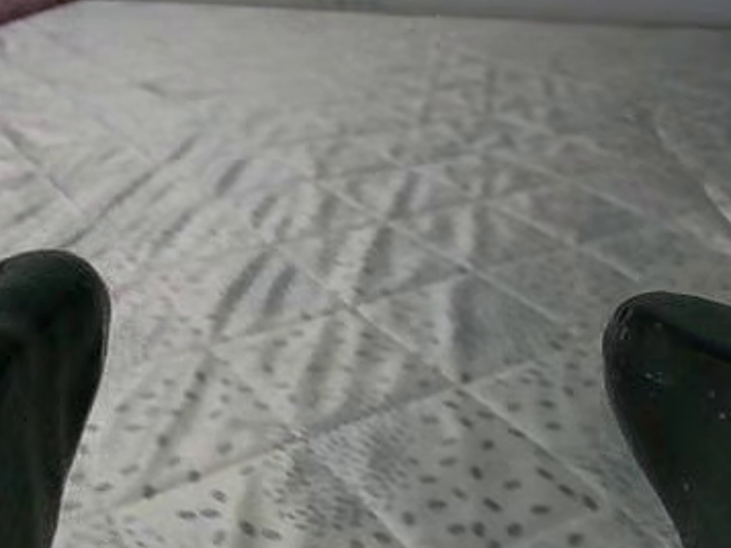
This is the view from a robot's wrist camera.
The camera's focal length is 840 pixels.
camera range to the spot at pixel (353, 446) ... 0.40 m
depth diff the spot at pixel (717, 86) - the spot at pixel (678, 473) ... 0.92 m
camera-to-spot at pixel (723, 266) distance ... 0.59 m
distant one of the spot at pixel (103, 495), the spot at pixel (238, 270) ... the spot at pixel (238, 270)
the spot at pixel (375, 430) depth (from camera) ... 0.41 m
